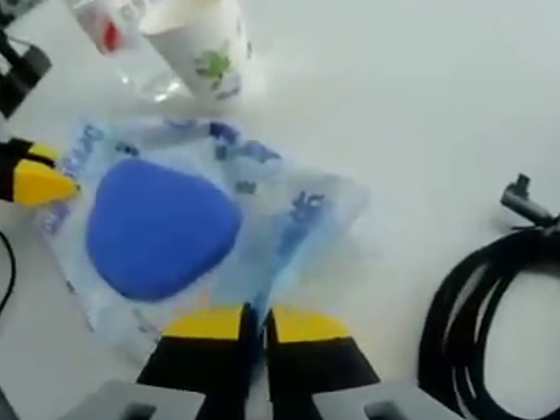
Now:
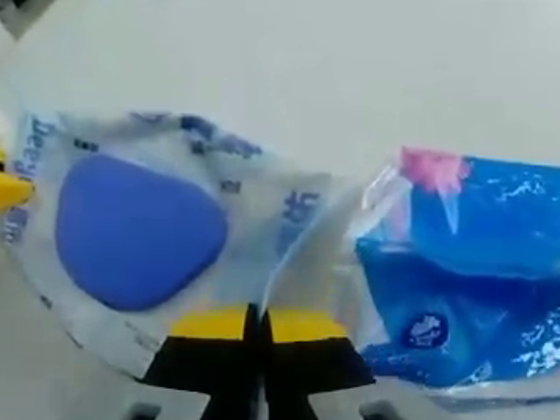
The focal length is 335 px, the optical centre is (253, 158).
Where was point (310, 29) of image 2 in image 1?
out of view
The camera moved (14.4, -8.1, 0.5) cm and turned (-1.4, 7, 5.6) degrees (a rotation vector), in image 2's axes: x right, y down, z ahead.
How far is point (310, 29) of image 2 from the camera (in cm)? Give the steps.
Same point in image 1: out of view, so can't triangulate
Estimated depth ~ 22.9 cm
